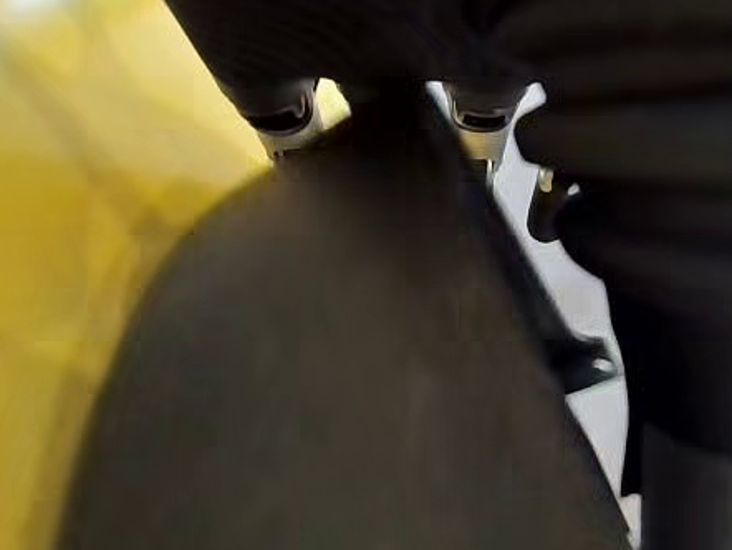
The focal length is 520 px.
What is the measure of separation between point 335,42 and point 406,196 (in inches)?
1.08

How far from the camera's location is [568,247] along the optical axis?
2.57 inches

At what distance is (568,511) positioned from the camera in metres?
0.052

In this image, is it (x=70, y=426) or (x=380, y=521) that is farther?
(x=70, y=426)

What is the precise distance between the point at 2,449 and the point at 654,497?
3.87 inches

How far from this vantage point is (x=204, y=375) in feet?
0.309

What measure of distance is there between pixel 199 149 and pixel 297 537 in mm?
129

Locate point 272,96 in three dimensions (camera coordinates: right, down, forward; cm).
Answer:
(-1.8, -3.4, 10.8)

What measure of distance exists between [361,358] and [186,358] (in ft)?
0.119

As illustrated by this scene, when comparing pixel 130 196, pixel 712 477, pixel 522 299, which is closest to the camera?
pixel 712 477

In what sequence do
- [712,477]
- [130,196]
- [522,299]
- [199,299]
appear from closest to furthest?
[712,477] < [522,299] < [199,299] < [130,196]

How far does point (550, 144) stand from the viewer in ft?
0.202

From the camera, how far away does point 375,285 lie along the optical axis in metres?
0.090

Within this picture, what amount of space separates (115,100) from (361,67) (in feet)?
0.270

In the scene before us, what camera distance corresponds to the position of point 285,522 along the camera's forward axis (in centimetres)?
7.0

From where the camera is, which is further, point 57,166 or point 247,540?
point 57,166

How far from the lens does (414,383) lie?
74 millimetres

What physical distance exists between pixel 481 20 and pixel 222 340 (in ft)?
0.219

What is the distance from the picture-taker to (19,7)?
128mm

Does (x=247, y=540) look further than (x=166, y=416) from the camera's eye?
No

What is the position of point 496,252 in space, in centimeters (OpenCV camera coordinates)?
(2.2, -0.4, 8.8)

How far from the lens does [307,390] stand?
0.083m

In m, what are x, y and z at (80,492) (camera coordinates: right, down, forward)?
(-0.047, 0.036, 0.087)
